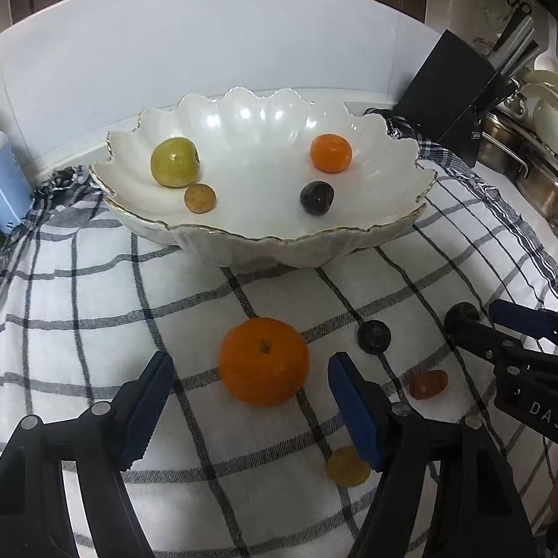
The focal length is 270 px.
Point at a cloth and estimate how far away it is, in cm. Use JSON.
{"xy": [86, 297], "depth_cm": 18.2}
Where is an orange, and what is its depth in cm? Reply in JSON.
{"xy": [264, 356], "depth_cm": 12.1}
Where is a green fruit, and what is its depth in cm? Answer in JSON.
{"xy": [173, 159], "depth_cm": 21.3}
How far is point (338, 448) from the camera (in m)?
0.12
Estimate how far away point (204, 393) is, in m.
0.14
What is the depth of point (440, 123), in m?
0.30
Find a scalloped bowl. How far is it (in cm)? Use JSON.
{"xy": [252, 143], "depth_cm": 28.8}
